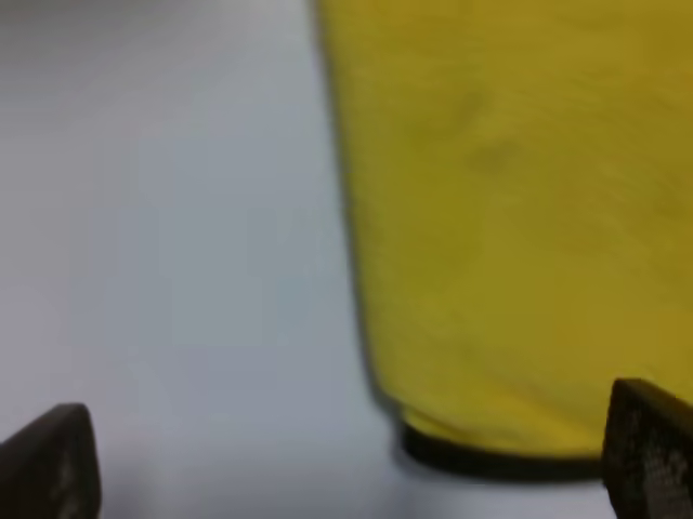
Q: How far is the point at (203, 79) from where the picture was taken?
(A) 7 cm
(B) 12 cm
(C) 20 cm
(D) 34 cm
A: (C) 20 cm
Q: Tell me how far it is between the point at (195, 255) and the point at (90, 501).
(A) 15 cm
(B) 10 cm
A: (B) 10 cm
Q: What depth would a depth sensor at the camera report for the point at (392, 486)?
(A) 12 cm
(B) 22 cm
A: (B) 22 cm
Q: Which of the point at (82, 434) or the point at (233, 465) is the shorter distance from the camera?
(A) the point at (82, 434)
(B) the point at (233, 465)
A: (A) the point at (82, 434)
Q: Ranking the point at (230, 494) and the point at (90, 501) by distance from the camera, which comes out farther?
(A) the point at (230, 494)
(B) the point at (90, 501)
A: (A) the point at (230, 494)
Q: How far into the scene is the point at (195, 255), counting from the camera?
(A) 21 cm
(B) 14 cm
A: (A) 21 cm
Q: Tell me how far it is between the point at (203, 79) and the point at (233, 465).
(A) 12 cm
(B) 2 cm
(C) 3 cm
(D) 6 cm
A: (A) 12 cm
